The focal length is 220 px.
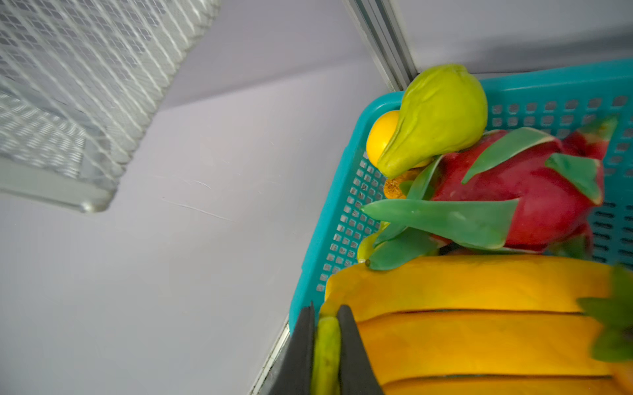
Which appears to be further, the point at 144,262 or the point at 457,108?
the point at 144,262

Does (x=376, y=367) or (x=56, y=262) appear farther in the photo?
(x=56, y=262)

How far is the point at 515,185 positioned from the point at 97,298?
36.3 cm

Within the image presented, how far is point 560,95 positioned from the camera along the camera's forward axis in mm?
157

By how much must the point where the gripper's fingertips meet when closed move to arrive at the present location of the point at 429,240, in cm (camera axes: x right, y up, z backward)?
(6.8, 2.4, -4.5)

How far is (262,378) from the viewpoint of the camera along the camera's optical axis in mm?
355

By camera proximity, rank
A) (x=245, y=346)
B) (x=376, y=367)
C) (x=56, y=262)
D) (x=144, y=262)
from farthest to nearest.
(x=245, y=346)
(x=144, y=262)
(x=56, y=262)
(x=376, y=367)

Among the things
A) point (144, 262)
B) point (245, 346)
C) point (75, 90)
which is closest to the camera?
point (75, 90)

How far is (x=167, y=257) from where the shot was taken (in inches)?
9.71

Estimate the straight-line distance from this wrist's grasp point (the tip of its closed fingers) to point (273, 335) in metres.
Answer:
0.342

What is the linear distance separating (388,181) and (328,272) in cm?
11.5

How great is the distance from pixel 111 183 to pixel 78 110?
0.022 m

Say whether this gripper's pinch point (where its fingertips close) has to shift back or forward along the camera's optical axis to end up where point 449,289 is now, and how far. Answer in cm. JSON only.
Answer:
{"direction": "forward", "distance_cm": 2.7}

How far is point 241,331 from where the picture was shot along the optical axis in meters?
0.337

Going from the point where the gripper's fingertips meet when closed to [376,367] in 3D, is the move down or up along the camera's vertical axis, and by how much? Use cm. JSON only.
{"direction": "down", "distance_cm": 2.7}

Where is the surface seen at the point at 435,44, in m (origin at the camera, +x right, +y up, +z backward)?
(0.163, 0.198, -0.315)

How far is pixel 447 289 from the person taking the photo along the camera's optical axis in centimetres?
12.1

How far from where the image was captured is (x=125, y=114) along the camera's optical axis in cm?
7.2

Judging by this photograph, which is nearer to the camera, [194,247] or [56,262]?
[56,262]

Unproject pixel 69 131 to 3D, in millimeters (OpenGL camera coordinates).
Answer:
(-74, 17, -66)

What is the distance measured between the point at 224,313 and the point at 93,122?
30.7cm

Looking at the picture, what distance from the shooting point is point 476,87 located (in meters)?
0.164

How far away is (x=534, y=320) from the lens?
115 millimetres

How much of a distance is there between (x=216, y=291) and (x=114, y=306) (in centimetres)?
10.1

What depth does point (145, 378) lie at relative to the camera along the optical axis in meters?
0.269

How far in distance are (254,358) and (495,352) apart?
370mm

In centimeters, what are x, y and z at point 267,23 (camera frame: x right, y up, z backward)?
(-5.6, 17.2, -23.9)
